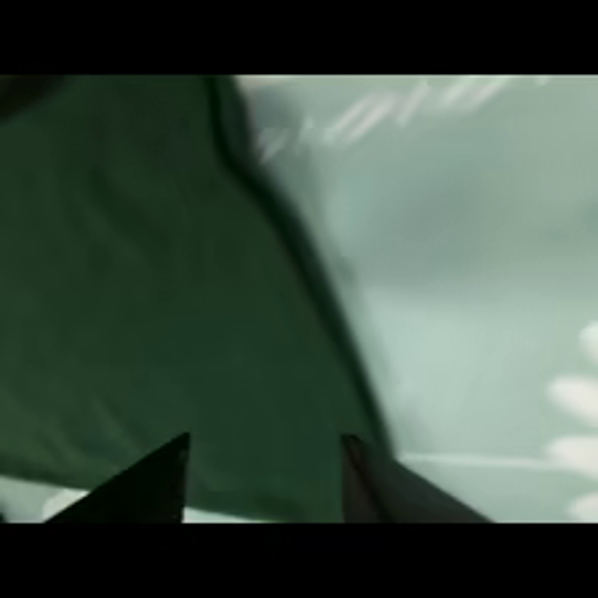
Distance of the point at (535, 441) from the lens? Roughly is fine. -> Close to 194 millimeters.
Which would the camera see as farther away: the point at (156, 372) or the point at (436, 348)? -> The point at (156, 372) sits farther back.
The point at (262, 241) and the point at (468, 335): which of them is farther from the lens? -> The more distant is the point at (262, 241).
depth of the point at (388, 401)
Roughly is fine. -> It's roughly 220 millimeters from the lens.
